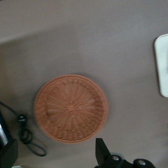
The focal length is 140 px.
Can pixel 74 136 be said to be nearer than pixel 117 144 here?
Yes

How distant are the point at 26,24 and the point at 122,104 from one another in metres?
0.517

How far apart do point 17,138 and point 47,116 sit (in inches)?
6.74

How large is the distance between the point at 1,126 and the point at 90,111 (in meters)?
0.359

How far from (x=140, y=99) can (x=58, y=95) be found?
0.359m

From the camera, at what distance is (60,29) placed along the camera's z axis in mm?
541

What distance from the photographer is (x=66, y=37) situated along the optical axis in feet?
1.798

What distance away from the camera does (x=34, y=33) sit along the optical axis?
53.3 centimetres

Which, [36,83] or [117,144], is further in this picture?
[117,144]

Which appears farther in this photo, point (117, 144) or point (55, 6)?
point (117, 144)

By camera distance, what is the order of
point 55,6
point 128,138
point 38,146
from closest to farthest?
point 55,6, point 38,146, point 128,138

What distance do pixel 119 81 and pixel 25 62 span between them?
403mm

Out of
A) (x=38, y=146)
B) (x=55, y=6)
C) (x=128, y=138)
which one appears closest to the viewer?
(x=55, y=6)

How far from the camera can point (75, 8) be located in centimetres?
53.4

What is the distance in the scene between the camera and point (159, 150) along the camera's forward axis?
2.150ft

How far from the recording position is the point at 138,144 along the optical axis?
2.107 feet

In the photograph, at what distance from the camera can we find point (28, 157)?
601 millimetres

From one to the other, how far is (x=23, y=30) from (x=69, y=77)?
26.0cm

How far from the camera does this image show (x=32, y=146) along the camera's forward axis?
1.940 feet

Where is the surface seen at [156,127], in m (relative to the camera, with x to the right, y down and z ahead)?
(0.332, 0.198, 0.636)

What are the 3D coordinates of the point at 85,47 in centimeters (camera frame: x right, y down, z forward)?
(0.6, -15.2, 56.2)

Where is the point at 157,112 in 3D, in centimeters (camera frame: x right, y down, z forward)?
(33.2, 12.7, 62.6)

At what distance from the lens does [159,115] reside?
629 mm
